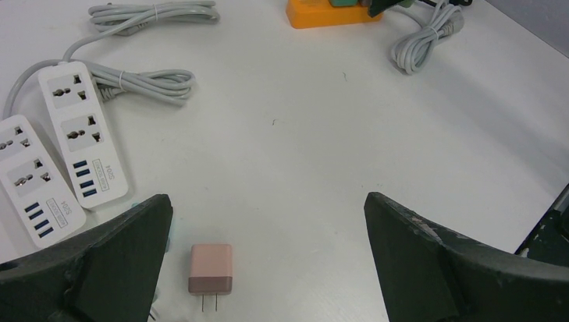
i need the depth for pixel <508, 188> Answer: 44 cm
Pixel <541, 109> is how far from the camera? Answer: 52 cm
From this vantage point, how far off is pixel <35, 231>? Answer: 31 cm
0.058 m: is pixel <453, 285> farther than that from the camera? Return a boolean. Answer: True
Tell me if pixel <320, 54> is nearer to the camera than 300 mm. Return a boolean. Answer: False
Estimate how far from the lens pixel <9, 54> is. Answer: 43 cm
